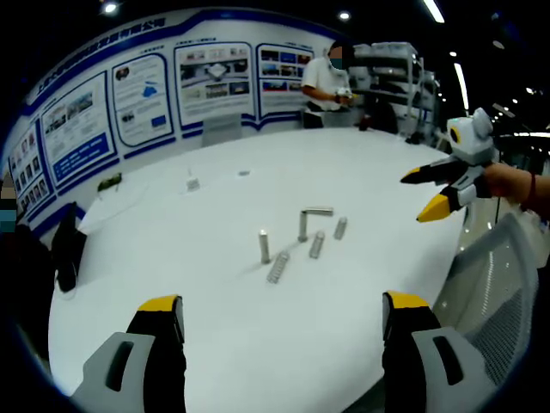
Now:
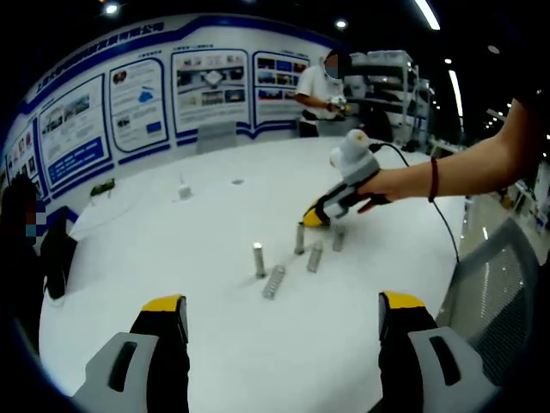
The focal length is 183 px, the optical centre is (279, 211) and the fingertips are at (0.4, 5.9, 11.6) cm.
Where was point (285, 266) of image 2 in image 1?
[289, 252]
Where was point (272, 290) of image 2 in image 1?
[276, 275]
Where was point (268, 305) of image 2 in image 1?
[272, 291]
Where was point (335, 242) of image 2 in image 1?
[337, 230]
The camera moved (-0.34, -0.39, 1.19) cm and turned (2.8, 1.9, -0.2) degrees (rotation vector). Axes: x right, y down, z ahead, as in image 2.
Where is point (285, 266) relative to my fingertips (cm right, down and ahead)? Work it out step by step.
Match in image 1: (289, 252)
Lens distortion: small
Without the rotation = (289, 252) rotated by (-2.8, -1.9, 0.2) degrees = (283, 261)
Disparity in y = 261 - 266 = -5 px, too small to triangulate
Depth ≈ 27.5 cm
Right of the camera ≈ 1.0 cm
Down from the camera ≈ 8.6 cm
Offset = (right, down, depth) - fingertips = (1.0, 8.6, 27.5) - (0.4, 5.9, 11.6) = (0.6, 2.7, 15.9) cm
Would closing now pinch that exact spot? no
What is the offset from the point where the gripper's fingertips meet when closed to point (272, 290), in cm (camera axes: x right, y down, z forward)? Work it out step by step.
Match in image 1: (276, 275)
Lens distortion: small
Without the rotation = (276, 275) rotated by (-2.8, -1.9, 0.2) degrees = (270, 285)
Disparity in y = 285 - 290 = -5 px, too small to triangulate
Depth ≈ 23.2 cm
Right of the camera ≈ -1.0 cm
Down from the camera ≈ 10.7 cm
Offset = (right, down, depth) - fingertips = (-1.0, 10.7, 23.2) - (0.4, 5.9, 11.6) = (-1.4, 4.8, 11.6) cm
Would closing now pinch that exact spot? no
